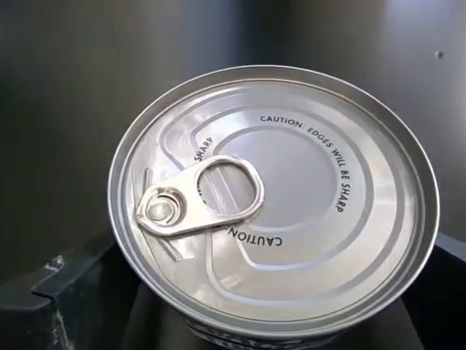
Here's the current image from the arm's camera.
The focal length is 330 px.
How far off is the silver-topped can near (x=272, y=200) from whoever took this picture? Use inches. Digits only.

3.4

